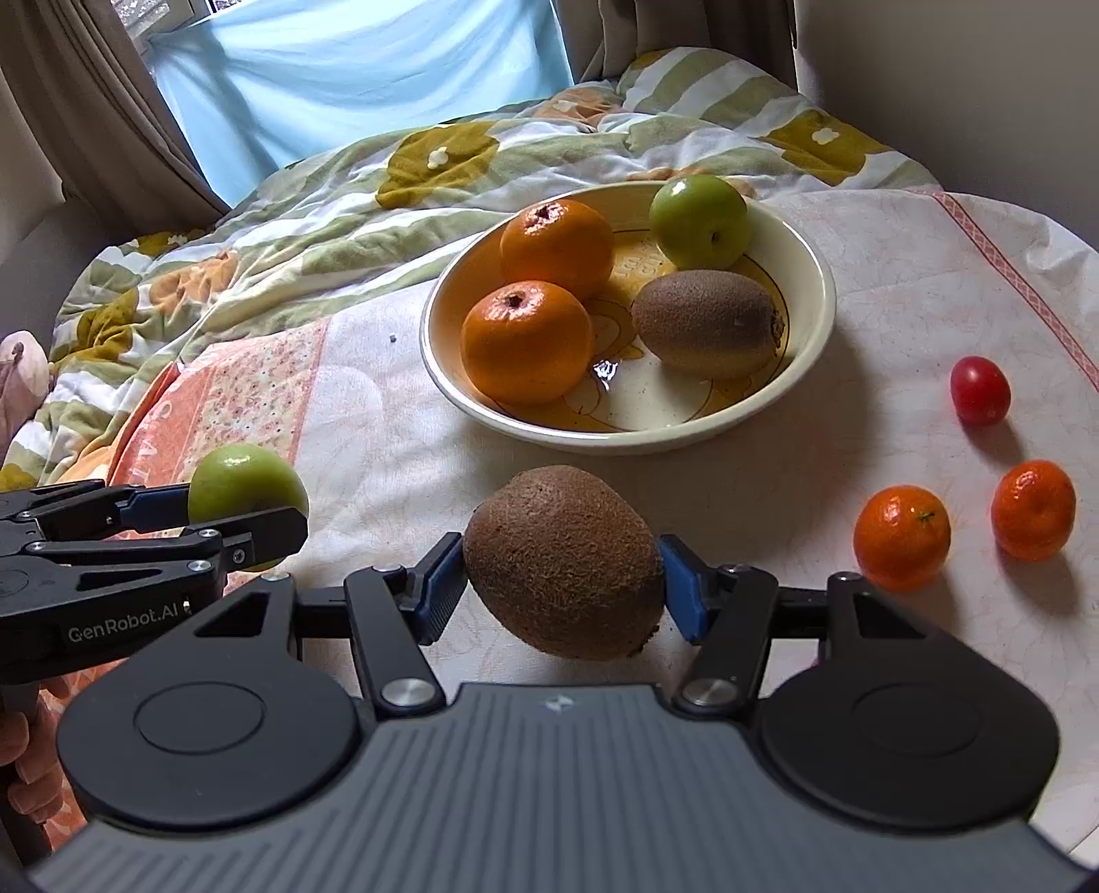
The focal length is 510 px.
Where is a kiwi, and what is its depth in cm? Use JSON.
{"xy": [562, 562], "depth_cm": 11.7}
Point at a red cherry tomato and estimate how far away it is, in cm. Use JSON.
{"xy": [979, 385], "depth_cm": 16.9}
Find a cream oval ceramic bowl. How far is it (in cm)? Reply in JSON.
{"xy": [631, 404], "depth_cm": 22.4}
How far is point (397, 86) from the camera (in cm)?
118.9
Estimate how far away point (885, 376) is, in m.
0.209
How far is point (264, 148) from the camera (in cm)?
122.9
